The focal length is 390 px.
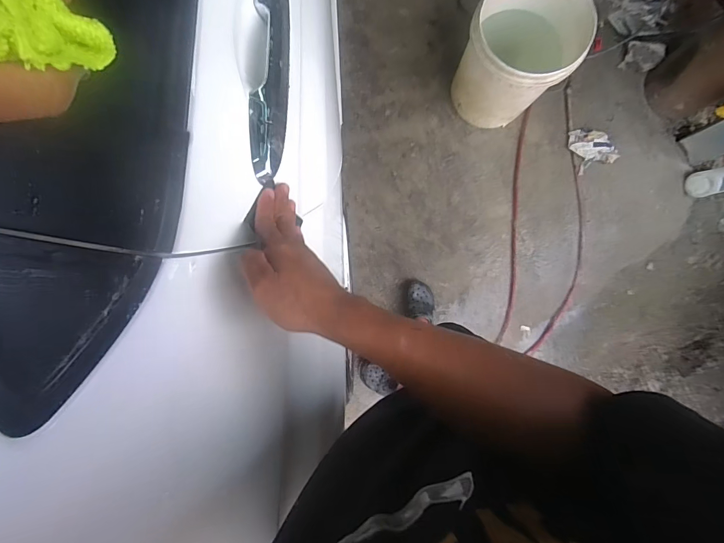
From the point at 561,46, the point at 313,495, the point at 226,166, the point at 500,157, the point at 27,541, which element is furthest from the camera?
the point at 500,157

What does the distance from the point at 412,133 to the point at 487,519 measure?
53.86 inches

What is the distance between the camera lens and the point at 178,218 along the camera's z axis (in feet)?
1.05

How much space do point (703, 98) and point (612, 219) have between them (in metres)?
0.45

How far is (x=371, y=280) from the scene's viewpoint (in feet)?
4.55

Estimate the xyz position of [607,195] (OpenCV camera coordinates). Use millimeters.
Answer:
(863, -272, 1416)

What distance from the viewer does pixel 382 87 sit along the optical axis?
1413 millimetres

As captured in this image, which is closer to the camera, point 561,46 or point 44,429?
point 44,429

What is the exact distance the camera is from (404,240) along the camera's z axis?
1401mm

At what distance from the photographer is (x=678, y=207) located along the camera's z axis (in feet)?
4.74

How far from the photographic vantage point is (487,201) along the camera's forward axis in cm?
139.6

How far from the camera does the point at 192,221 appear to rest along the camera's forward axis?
33.0cm

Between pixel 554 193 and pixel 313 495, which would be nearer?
pixel 313 495

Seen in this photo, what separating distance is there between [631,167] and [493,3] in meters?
0.75

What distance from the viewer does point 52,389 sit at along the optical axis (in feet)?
0.77

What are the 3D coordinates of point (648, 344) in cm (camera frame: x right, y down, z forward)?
(102.6, 26.1, 146.6)

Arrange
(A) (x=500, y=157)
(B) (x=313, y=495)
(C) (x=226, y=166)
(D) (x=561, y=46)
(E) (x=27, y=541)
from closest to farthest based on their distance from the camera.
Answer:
(E) (x=27, y=541) < (B) (x=313, y=495) < (C) (x=226, y=166) < (D) (x=561, y=46) < (A) (x=500, y=157)

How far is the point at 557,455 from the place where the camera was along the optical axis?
0.31 meters

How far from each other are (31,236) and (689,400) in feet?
6.19

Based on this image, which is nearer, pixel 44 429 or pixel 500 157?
pixel 44 429

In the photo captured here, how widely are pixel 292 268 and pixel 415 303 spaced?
3.384ft

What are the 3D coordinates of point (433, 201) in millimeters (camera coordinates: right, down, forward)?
(253, -252, 1395)

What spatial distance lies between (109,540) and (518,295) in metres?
1.39
